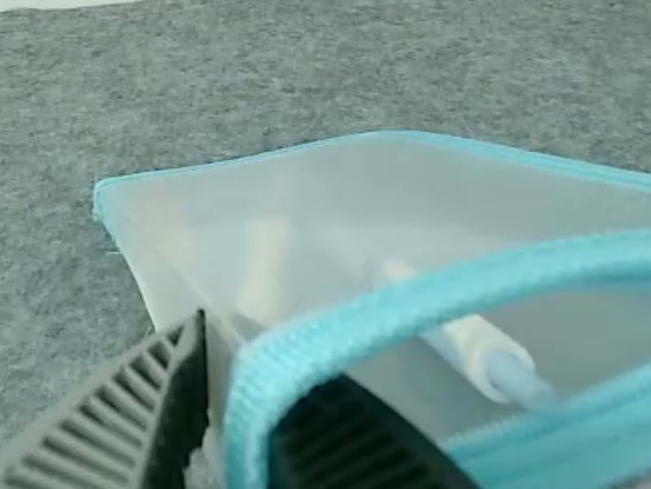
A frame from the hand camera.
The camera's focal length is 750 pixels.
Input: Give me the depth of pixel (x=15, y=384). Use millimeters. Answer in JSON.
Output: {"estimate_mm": 248}
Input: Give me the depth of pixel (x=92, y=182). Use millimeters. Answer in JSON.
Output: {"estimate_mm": 321}
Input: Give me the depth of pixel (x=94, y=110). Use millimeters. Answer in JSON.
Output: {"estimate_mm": 359}
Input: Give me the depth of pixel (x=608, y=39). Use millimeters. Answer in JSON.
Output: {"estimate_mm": 389}
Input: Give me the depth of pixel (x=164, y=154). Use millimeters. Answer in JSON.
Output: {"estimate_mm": 333}
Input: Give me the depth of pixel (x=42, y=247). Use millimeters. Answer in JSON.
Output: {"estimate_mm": 293}
